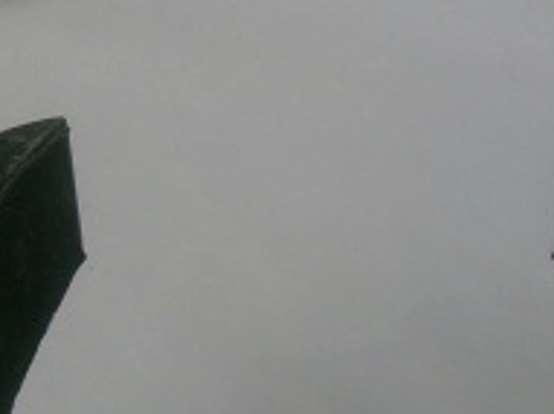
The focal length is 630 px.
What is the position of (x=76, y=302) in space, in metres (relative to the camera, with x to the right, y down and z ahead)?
(-0.063, 0.030, 0.202)

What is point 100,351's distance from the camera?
187 mm

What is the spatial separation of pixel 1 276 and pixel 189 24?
0.301 meters

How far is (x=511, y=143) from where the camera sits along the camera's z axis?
0.824 ft

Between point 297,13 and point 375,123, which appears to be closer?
point 375,123

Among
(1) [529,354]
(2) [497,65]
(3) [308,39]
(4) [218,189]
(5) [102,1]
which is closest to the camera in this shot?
(1) [529,354]

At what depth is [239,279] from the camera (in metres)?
0.205

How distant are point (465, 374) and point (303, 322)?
4.8 centimetres

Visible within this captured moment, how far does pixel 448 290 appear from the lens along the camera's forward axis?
0.644 ft

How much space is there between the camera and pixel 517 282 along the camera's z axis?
0.196m

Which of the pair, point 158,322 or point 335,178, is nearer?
point 158,322

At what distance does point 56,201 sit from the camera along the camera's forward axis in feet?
0.306

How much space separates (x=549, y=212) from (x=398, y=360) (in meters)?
0.084

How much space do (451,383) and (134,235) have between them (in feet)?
0.381

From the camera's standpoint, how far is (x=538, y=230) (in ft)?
0.698

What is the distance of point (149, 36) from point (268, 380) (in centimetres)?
23.0

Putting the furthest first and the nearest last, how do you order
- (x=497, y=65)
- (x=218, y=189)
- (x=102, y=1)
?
(x=102, y=1) > (x=497, y=65) > (x=218, y=189)

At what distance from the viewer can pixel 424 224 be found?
21.9cm

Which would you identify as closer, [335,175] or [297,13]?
[335,175]

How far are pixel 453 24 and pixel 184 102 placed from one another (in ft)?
0.506

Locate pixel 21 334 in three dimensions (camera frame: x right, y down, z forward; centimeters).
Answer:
(-3.3, 1.7, 8.3)

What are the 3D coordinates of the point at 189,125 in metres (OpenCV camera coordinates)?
(-0.038, -0.036, 0.275)

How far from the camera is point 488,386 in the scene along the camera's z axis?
170mm
